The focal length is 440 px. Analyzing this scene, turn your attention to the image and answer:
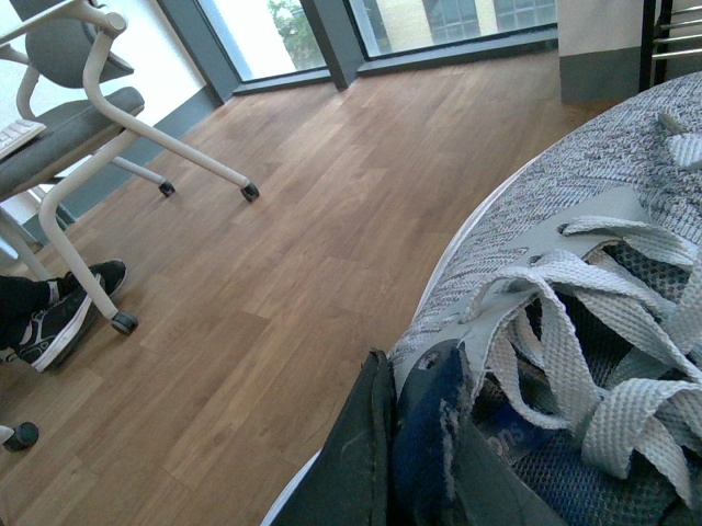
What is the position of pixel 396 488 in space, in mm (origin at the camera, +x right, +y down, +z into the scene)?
(7, 34, 67)

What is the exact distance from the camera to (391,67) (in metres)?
1.630

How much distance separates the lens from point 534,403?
3.95 inches

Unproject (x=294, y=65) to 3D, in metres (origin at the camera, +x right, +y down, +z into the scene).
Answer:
(-0.259, -0.944, 2.015)

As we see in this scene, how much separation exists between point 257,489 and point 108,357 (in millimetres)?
627

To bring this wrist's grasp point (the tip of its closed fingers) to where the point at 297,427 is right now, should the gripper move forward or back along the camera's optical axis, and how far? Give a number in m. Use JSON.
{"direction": "forward", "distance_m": 0.604}

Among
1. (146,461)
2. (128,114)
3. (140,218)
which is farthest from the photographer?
(140,218)

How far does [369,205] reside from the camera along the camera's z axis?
3.584ft

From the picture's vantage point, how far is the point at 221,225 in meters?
1.345

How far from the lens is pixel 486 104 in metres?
1.211

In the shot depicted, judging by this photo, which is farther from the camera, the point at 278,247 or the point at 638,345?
the point at 278,247

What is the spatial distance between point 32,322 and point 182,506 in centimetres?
67.6

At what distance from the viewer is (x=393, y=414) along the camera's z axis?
0.281ft

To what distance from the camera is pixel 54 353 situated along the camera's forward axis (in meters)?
1.037

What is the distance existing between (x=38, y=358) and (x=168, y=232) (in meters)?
0.563

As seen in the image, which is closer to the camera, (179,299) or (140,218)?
(179,299)

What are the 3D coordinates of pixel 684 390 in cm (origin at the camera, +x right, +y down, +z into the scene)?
(6.4, 2.3, 8.3)

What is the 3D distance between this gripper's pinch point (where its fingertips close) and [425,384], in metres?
0.021

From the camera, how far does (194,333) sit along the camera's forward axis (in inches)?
39.54

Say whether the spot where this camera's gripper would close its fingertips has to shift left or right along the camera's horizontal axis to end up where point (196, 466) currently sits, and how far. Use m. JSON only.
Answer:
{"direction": "left", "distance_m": 0.269}

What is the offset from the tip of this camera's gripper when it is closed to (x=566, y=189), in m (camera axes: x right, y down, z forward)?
(0.057, -0.046, 0.032)

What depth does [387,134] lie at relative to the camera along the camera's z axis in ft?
4.364

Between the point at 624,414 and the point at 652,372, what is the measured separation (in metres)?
0.014

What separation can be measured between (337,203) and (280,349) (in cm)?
46.2

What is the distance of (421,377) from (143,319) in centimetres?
119.0

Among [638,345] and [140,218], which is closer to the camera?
[638,345]

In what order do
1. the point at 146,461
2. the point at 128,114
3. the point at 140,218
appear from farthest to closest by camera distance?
the point at 140,218 > the point at 128,114 > the point at 146,461
